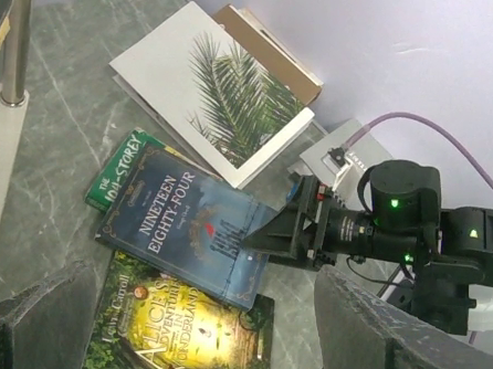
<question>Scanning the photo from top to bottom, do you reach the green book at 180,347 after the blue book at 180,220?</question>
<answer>Yes</answer>
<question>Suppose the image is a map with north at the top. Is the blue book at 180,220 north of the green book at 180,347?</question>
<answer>Yes</answer>
